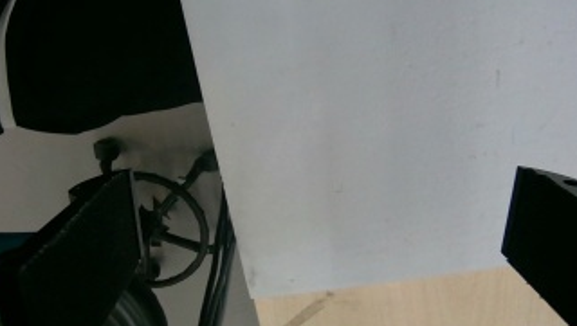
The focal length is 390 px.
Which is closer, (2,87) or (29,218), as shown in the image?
(2,87)

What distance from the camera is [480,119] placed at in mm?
324

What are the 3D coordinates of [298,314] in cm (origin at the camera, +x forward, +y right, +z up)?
(41.5, 1.0, -16.0)

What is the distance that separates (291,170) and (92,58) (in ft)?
0.746

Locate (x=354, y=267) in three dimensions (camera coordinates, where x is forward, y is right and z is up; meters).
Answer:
(0.373, 0.062, -0.099)

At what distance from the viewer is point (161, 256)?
1.155 metres

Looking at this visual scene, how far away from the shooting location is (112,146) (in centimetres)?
105.9

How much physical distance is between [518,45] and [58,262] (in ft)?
1.114

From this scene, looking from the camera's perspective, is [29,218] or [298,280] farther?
[29,218]

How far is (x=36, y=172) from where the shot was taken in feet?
3.625

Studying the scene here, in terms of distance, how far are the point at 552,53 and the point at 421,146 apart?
0.121 metres

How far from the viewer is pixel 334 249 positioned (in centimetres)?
36.6

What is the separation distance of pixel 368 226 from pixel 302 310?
0.421 ft

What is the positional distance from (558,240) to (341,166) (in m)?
0.253

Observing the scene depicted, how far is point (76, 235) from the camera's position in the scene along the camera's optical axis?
70mm

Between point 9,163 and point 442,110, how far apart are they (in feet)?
3.958

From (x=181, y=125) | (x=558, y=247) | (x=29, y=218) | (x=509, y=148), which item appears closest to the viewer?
(x=558, y=247)

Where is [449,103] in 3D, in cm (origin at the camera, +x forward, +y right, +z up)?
(31.9, 13.0, 4.8)

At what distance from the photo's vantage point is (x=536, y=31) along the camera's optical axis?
30.0cm

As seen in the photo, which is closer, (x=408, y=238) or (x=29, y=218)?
(x=408, y=238)

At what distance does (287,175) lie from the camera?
0.340 m

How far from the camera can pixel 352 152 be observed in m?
0.333

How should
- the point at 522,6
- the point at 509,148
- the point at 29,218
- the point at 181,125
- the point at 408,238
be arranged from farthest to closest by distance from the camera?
1. the point at 29,218
2. the point at 181,125
3. the point at 408,238
4. the point at 509,148
5. the point at 522,6
